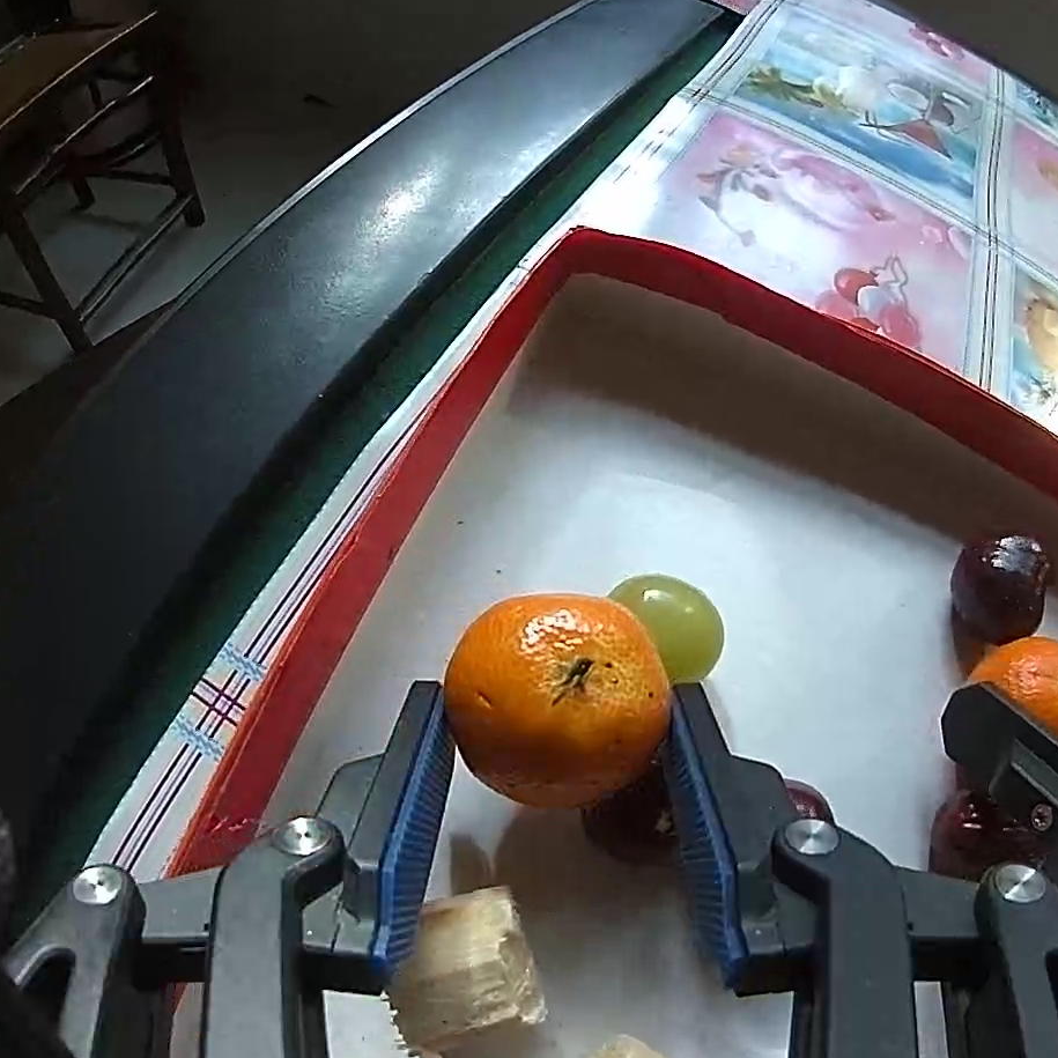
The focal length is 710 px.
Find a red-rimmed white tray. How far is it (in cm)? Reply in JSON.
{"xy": [645, 412], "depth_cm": 18.1}
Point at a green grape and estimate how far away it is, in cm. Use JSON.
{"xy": [678, 615], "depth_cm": 13.6}
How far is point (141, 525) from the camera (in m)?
0.15
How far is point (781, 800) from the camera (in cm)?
8.8
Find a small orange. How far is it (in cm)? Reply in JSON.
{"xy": [555, 683], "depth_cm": 10.4}
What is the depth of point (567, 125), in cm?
23.8
